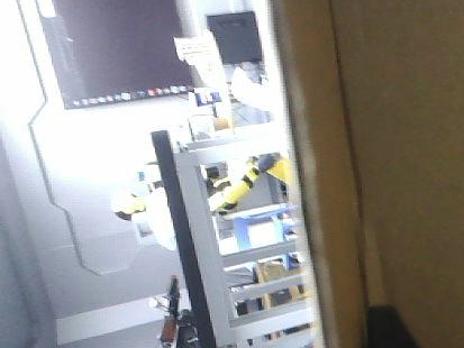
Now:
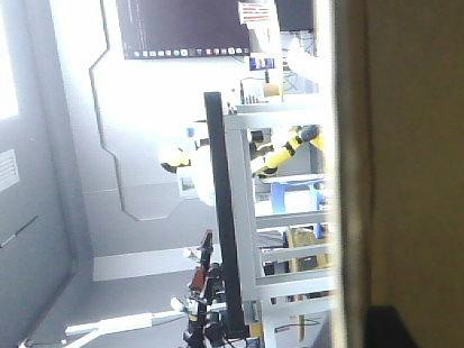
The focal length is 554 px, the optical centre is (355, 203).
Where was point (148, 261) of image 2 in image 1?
[113, 315]
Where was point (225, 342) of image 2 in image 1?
out of view
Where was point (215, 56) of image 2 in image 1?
[158, 97]
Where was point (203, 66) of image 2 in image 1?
[148, 108]
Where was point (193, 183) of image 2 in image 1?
[151, 229]
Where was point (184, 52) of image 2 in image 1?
[126, 96]
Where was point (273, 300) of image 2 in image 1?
[250, 341]
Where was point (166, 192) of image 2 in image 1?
[124, 241]
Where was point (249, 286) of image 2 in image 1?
[223, 330]
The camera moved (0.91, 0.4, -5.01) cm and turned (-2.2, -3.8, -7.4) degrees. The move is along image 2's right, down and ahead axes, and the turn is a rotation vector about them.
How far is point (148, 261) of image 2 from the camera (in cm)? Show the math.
In image 1: (113, 315)
Lens distortion: small
Corrected for the turn = (113, 315) rotated by (2.2, 3.8, 7.4) degrees = (146, 262)
Shift in x = 146 - 148 = -2 px, too small to triangulate
Depth ~ 593.7 cm
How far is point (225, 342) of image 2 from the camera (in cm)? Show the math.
In image 1: out of view, so can't triangulate
Depth ~ 205.1 cm
